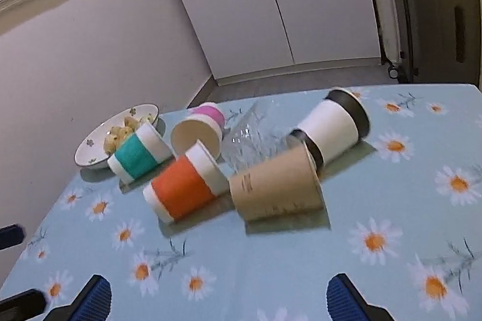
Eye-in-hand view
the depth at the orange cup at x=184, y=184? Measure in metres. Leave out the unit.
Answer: 0.327
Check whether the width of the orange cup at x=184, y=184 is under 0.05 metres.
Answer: No.
